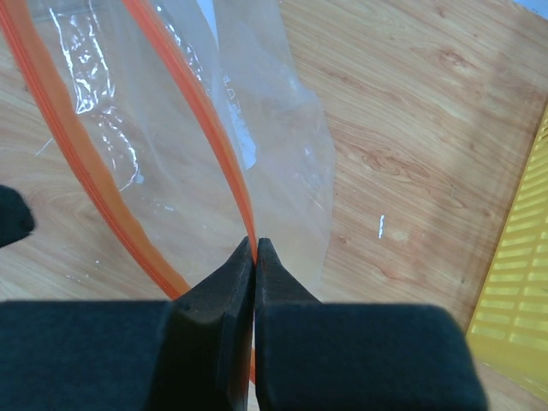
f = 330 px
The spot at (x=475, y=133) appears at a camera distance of 0.41m.
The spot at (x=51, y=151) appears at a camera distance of 0.31m.
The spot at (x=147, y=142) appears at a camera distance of 0.33m.
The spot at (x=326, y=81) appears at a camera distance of 0.39m.
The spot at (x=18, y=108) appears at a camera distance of 0.32m.
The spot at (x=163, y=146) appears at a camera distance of 0.33m.
